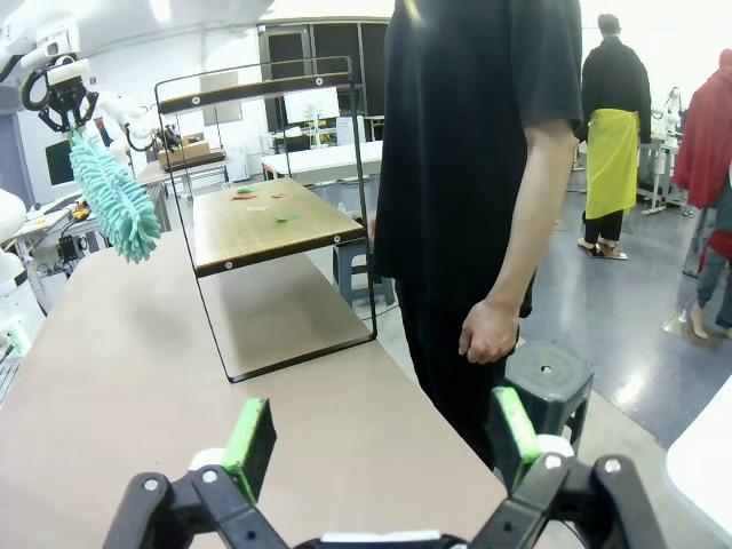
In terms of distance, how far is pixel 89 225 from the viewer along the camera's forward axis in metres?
2.02

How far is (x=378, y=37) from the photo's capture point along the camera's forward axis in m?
7.01

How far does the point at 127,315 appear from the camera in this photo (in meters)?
0.69

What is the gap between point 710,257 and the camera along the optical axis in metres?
1.61

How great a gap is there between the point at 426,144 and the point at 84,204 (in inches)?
105.28

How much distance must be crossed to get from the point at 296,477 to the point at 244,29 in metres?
7.05

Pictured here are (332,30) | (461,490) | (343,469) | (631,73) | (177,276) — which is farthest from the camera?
(332,30)

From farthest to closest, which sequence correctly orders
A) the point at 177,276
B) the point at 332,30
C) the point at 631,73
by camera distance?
the point at 332,30 > the point at 631,73 > the point at 177,276

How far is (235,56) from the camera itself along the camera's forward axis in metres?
5.73

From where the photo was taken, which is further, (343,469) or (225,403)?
(225,403)

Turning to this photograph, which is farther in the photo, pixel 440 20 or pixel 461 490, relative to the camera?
pixel 440 20

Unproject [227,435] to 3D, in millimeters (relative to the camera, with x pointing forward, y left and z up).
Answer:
(419, 154, -165)

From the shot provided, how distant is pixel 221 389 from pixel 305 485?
0.640ft

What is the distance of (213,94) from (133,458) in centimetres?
40.3

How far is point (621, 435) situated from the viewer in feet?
4.43

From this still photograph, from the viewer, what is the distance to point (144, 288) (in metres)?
0.79

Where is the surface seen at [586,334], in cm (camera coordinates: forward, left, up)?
(203.8, -121.3, -26.6)

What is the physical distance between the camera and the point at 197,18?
4.76m

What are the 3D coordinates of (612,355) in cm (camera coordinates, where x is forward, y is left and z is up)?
(184.1, -127.0, -35.5)

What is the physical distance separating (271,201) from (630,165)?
8.902 feet

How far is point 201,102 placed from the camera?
367mm

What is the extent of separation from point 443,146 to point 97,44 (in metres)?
6.42
